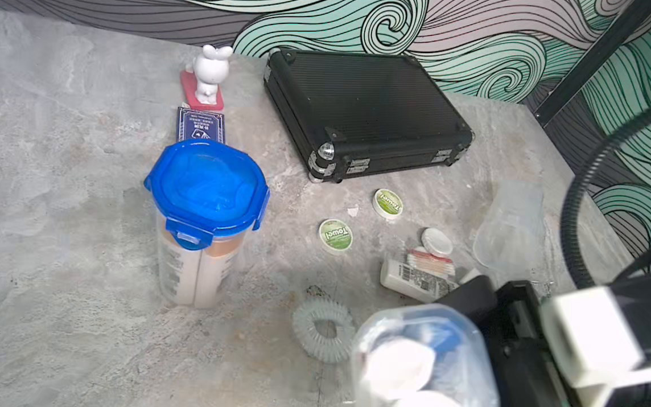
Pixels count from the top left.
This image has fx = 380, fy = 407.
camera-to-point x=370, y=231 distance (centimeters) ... 51.2
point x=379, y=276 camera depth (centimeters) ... 47.3
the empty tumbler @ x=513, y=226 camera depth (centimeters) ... 61.0
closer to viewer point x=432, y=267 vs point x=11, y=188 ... point x=11, y=188
